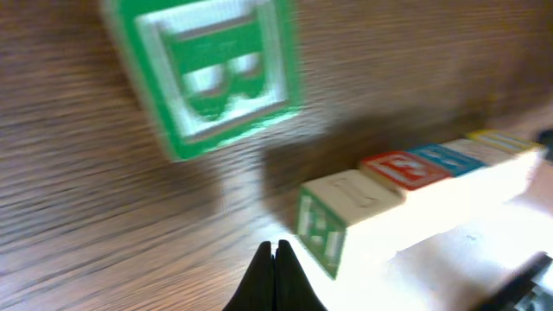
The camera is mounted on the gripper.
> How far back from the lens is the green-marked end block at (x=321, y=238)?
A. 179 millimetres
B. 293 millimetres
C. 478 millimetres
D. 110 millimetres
D
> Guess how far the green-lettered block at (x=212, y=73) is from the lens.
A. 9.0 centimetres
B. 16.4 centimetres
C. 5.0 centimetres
C
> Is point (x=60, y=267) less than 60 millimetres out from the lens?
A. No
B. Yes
A
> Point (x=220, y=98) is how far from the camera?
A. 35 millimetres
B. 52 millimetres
B
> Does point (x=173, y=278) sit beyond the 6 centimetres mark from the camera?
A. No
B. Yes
B
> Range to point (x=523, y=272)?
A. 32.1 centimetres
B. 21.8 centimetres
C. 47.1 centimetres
C
